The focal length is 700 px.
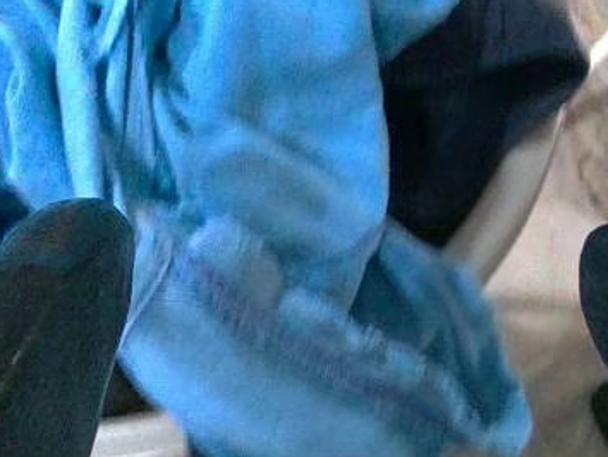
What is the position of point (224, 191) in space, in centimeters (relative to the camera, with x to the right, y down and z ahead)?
(-1.8, -0.8, 15.7)

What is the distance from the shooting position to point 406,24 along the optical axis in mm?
197

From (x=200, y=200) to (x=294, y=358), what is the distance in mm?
41

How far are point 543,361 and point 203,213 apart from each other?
0.691m

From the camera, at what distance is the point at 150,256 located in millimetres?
148

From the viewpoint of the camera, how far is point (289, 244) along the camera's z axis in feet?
0.538

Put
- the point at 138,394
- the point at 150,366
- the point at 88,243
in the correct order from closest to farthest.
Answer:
the point at 88,243
the point at 150,366
the point at 138,394

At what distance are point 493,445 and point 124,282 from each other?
122 millimetres

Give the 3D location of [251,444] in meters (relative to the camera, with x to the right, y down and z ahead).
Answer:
(-0.012, 0.049, 0.160)

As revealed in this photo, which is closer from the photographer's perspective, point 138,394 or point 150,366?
point 150,366

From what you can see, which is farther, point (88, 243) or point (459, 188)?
point (459, 188)

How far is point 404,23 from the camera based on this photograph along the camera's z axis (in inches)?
7.74

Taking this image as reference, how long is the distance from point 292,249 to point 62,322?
0.094m

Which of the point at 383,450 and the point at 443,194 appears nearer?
the point at 383,450

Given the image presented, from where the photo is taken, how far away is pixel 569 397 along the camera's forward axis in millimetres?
750

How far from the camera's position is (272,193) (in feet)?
0.525

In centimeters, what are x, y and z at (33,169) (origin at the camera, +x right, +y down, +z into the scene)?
(-6.4, -1.4, 16.5)

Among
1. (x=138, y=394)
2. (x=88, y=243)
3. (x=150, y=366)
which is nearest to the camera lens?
(x=88, y=243)

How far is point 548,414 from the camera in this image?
0.744 meters

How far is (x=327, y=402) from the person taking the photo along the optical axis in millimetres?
157

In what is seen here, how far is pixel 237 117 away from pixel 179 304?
1.83 inches

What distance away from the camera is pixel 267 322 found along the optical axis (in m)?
0.151

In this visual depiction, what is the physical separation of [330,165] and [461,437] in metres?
0.073
